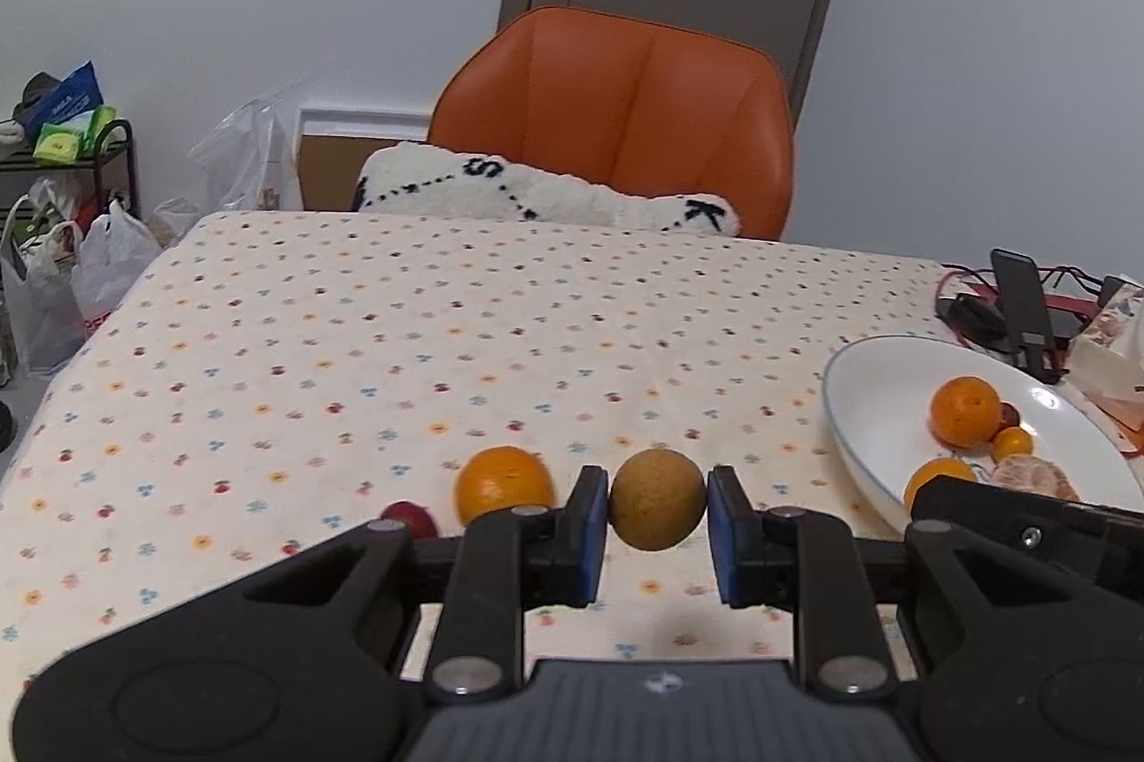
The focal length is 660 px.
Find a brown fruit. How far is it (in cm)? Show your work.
Location: (660, 495)
Opposite edges: (657, 449), (657, 550)
Size in the image = 550 − 449 = 101 px
Physical size ≈ 2.3 cm
Distance from the camera = focal length × physical size ÷ size in the image = 660 × 2.3 ÷ 101 = 15.0 cm
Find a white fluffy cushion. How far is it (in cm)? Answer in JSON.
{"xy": [409, 175], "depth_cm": 74.3}
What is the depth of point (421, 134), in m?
1.545
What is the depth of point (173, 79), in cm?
127.1
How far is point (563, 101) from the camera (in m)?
0.832
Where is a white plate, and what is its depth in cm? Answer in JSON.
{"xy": [881, 383], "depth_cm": 37.3}
